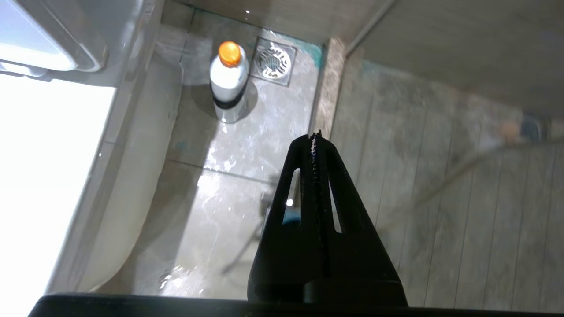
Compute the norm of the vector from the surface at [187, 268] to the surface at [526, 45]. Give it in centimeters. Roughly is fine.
About 82 centimeters

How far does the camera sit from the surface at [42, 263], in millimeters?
About 220 millimeters

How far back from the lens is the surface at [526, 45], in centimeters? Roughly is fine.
About 55 centimeters

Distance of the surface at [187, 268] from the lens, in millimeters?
About 620 millimeters

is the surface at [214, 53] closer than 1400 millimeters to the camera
Yes

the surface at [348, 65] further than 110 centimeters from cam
No

